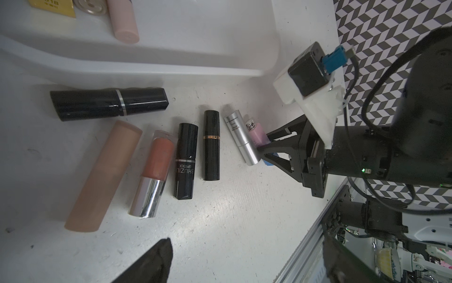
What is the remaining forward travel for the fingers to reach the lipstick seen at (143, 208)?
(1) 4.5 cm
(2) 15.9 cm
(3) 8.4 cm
(1)
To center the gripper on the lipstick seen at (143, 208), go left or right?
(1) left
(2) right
(1)
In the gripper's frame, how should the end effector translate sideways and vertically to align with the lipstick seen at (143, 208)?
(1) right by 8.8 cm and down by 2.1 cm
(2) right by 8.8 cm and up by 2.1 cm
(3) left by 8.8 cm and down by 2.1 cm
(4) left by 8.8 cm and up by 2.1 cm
(3)
